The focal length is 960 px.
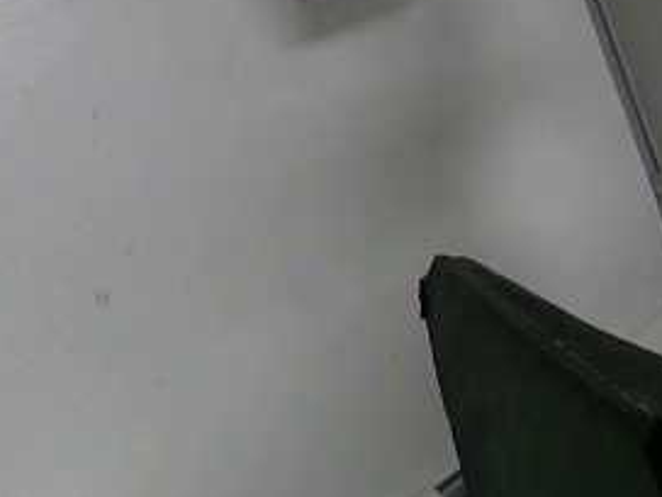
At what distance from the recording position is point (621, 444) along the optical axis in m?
0.094

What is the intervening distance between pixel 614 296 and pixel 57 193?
418mm

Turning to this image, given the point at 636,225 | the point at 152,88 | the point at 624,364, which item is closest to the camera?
the point at 624,364

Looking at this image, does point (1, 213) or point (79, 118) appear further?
point (79, 118)

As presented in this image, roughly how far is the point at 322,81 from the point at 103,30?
13.9 cm

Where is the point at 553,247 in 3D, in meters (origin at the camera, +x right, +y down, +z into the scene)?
(0.141, -0.002, 0.646)

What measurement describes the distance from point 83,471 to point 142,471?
0.029 m

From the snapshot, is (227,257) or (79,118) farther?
(227,257)

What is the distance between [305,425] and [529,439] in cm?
37.1

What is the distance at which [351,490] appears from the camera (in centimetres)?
49.3

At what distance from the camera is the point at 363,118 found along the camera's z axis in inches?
21.41

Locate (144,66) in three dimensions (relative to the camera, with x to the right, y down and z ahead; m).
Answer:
(-0.089, -0.087, 0.445)

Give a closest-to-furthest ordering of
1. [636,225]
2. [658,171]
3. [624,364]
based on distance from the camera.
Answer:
[624,364] → [636,225] → [658,171]

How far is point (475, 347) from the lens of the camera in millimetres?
134

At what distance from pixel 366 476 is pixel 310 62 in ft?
0.720

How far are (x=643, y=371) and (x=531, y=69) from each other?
587 millimetres

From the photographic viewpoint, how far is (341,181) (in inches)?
20.59

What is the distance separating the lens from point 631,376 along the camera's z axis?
10.1cm

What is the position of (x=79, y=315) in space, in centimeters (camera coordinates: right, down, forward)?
(-10.8, 2.9, 40.2)

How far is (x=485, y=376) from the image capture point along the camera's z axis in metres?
0.131

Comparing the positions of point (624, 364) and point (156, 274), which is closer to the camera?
point (624, 364)

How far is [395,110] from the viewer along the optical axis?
0.562m

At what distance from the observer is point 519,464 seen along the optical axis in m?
0.119
